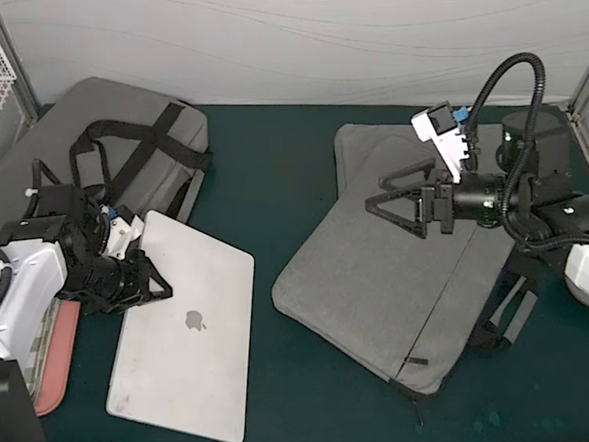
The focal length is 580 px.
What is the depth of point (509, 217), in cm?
62.5
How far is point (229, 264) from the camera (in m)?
0.986
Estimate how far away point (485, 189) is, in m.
0.669
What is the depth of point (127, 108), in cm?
116.9
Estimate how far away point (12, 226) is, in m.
0.628
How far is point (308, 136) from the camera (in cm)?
116.0
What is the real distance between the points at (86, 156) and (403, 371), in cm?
67.2
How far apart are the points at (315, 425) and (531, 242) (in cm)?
42.9
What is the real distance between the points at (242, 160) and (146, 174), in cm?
18.9
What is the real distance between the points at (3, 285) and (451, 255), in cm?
67.7
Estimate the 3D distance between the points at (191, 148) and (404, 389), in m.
0.565
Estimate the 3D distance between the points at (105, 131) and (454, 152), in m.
0.698
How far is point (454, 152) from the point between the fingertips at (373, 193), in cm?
11.5
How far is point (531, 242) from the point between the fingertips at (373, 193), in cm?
20.3
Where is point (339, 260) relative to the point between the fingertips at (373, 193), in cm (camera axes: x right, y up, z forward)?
-2.5, -12.3, 20.7
